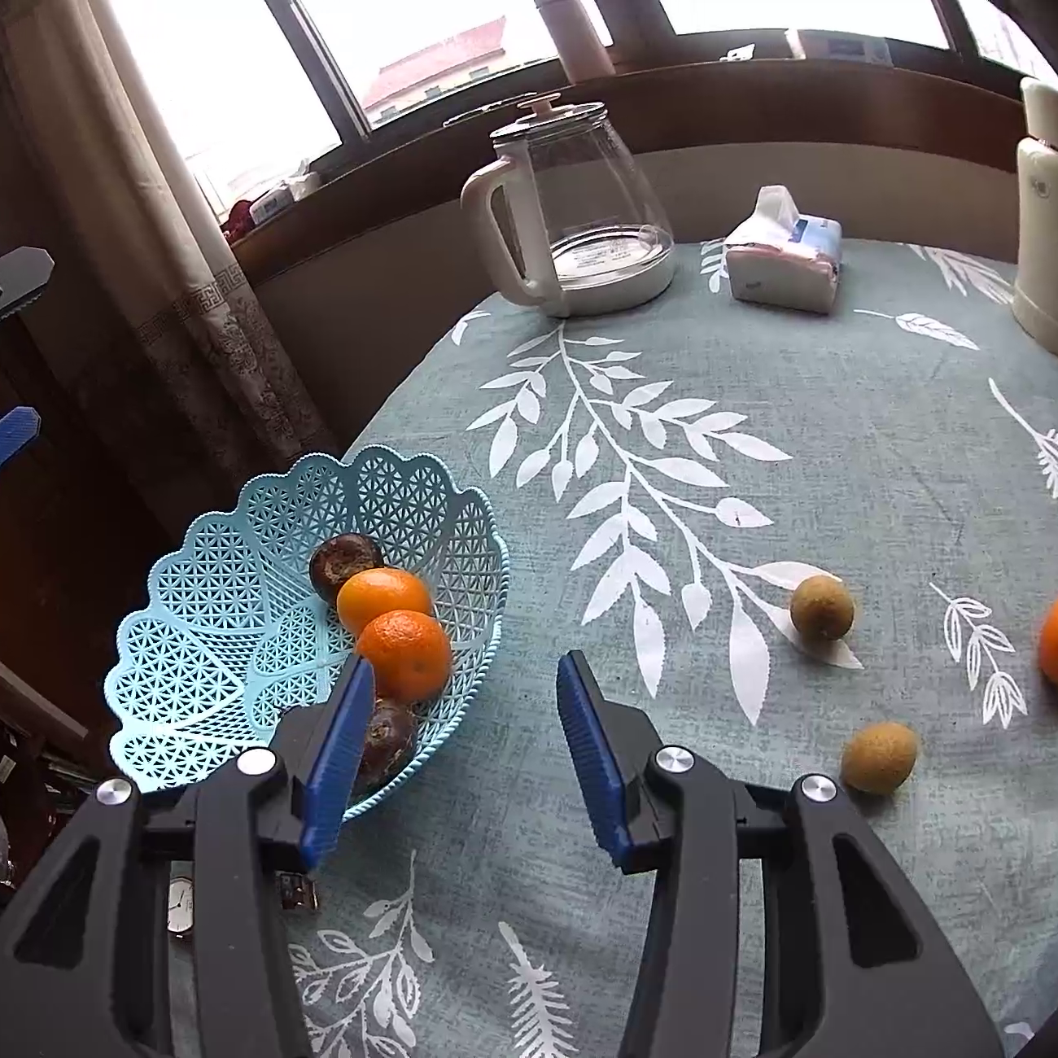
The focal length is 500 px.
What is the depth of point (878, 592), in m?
0.162
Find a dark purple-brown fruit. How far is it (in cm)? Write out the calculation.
Pixel: (349, 553)
Edges: (312, 584), (372, 539)
Span in pixels = √((372 - 312)² + (584 - 539)²) = 75 px
True span ≈ 4.1 cm
Depth = focal length · true span / span in pixels = 500 · 4.1 / 75 = 27.3 cm
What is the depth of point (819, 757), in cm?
13.5
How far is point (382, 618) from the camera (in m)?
0.203
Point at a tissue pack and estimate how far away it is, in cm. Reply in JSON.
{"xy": [784, 255], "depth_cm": 28.5}
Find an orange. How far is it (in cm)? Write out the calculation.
Pixel: (408, 648)
Edges: (387, 612), (428, 697)
Span in pixels = √((428 - 387)² + (697 - 612)²) = 94 px
True span ≈ 3.9 cm
Depth = focal length · true span / span in pixels = 500 · 3.9 / 94 = 20.7 cm
